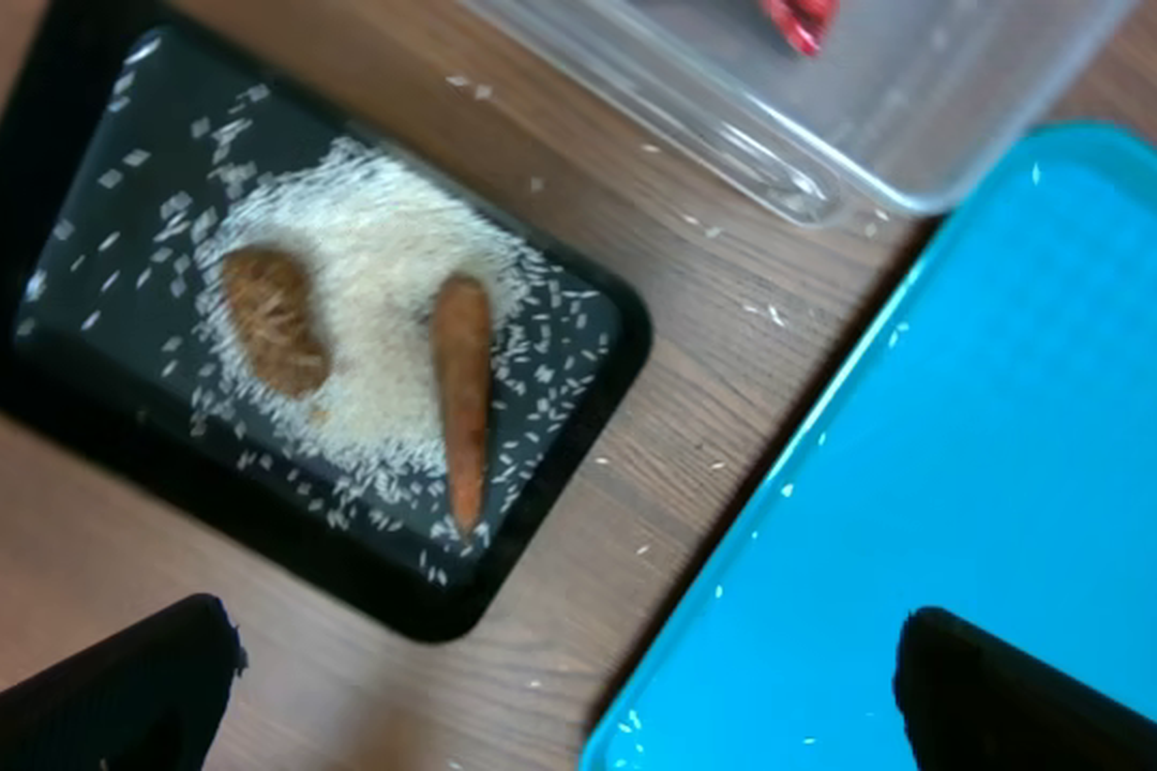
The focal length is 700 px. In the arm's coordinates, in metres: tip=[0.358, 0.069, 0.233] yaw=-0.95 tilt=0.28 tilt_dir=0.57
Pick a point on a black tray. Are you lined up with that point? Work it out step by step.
Black tray: at (91, 382)
Spot straight below the gripper: (559, 370)
Gap right in the image ≈ -0.222 m
Gap up in the image ≈ -0.008 m
Image right, in the arm's axes = (cos(yaw), sin(yaw)) = (cos(-0.95), sin(-0.95)) = (0.582, -0.813)
Image up, in the arm's axes = (-sin(yaw), cos(yaw)) = (0.813, 0.582)
Move = gap right × image right + gap up × image up = -0.222 × (0.582, -0.813) + (-0.008) × (0.813, 0.582) = (-0.136, 0.176) m
New position = tip + move = (0.358, 0.069) + (-0.136, 0.176) = (0.222, 0.245) m
Distance to move = √((-0.136)² + 0.176²) = 0.222 m
Lined up (within 0.02 m)? 0.222 ≥ 0.02, so no
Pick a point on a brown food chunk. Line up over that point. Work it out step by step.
Brown food chunk: at (262, 275)
Spot straight below the gripper: (559, 370)
Gap right in the image ≈ -0.126 m
Gap up in the image ≈ 0.044 m
Image right, in the arm's axes = (cos(yaw), sin(yaw)) = (cos(-0.95), sin(-0.95)) = (0.582, -0.813)
Image up, in the arm's axes = (-sin(yaw), cos(yaw)) = (0.813, 0.582)
Move = gap right × image right + gap up × image up = -0.126 × (0.582, -0.813) + 0.044 × (0.813, 0.582) = (-0.038, 0.128) m
New position = tip + move = (0.358, 0.069) + (-0.038, 0.128) = (0.320, 0.197) m
Distance to move = √((-0.038)² + 0.128²) = 0.134 m
Lined up to begin with (within 0.02 m)? 0.134 ≥ 0.02, so no
